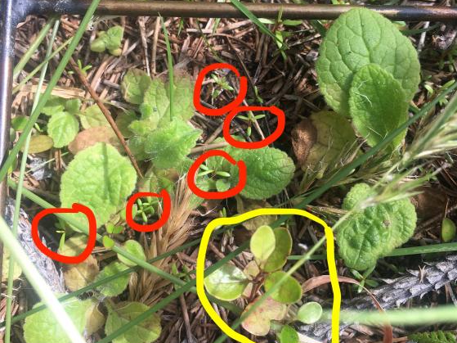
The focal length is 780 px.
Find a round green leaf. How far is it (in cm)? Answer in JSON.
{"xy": [262, 171], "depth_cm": 16.5}
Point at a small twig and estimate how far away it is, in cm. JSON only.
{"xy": [105, 115], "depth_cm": 16.8}
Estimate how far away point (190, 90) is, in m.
0.170
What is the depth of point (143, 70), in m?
0.173
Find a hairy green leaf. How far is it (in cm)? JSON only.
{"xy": [363, 51], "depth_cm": 16.2}
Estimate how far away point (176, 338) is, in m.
0.166
